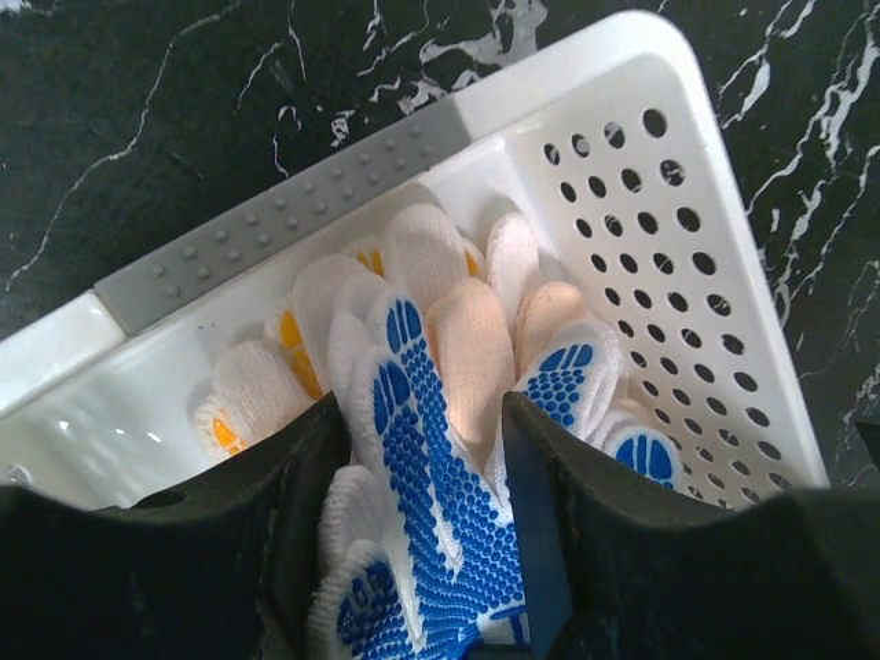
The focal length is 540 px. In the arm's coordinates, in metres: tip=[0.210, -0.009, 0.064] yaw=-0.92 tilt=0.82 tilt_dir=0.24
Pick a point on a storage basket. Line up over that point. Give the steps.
Storage basket: at (594, 136)
Where the gripper would land: (426, 402)
Gap right in the image ≈ 0.063 m
Gap up in the image ≈ 0.079 m
Image right, in the arm's axes = (cos(yaw), sin(yaw)) = (cos(-0.92), sin(-0.92)) = (0.606, -0.796)
Image up, in the arm's axes = (-sin(yaw), cos(yaw)) = (0.796, 0.606)
Move = gap right × image right + gap up × image up = 0.063 × (0.606, -0.796) + 0.079 × (0.796, 0.606) = (0.101, -0.002) m
Target = tip + move = (0.210, -0.009) + (0.101, -0.002) = (0.311, -0.011) m
Distance to move = √(0.101² + (-0.002)²) = 0.101 m
Already lined up (within 0.02 m)? 0.101 ≥ 0.02, so no
